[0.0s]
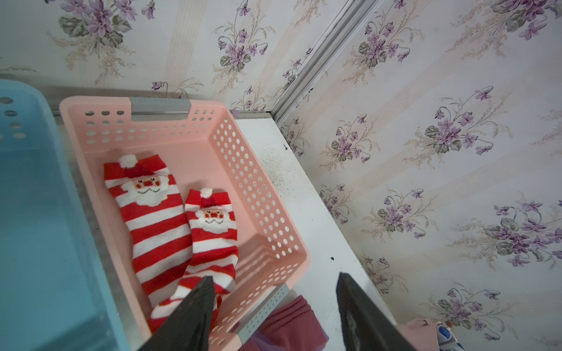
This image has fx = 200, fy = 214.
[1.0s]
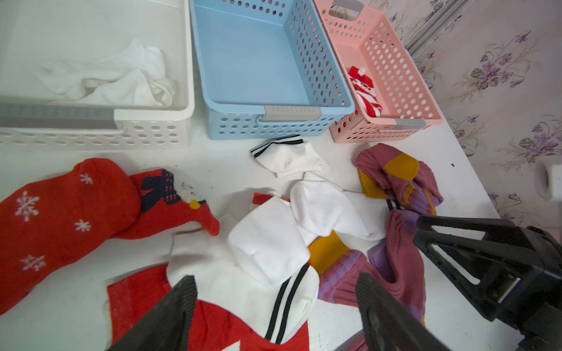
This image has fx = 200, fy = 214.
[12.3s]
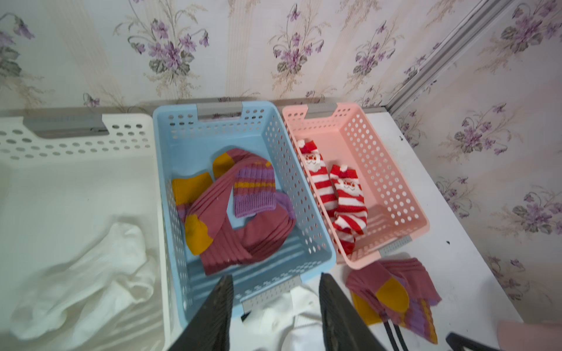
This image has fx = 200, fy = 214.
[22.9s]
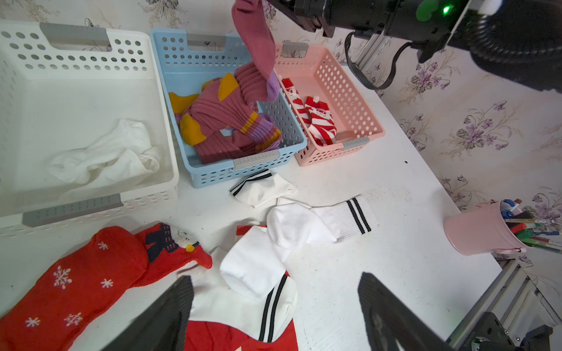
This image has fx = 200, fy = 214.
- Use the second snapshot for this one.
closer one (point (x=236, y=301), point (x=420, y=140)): Point (x=236, y=301).
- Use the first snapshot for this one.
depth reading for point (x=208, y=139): 15.6 in.
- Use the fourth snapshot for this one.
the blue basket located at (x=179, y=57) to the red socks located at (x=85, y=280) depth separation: 7.3 in.
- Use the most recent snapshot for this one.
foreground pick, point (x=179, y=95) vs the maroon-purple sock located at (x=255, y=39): The maroon-purple sock located at (x=255, y=39).
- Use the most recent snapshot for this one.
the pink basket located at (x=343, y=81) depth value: 20.5 in.
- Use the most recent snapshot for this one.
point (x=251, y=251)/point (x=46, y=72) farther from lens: Point (x=46, y=72).
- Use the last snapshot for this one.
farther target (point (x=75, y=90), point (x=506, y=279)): Point (x=506, y=279).
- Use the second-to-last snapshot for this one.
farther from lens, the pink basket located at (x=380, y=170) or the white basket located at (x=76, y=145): The pink basket.
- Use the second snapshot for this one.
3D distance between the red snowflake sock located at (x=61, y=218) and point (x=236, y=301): 6.9 in.
